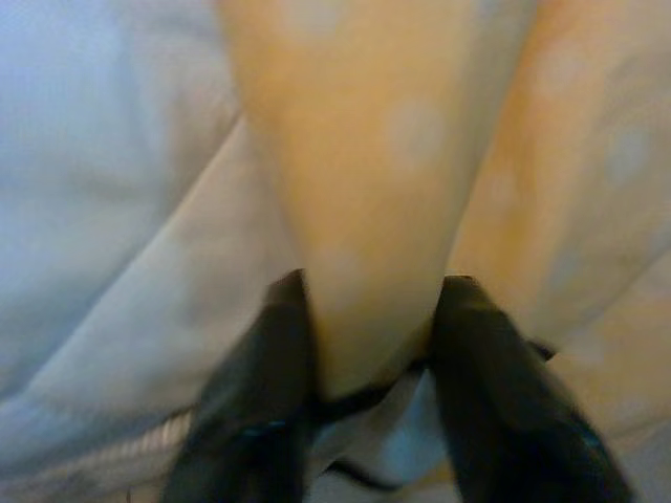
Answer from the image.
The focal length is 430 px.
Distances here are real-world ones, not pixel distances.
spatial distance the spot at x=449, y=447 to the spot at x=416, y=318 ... 23 millimetres
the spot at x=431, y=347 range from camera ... 74 millimetres
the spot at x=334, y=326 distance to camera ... 71 millimetres
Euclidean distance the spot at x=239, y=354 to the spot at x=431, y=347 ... 32 millimetres
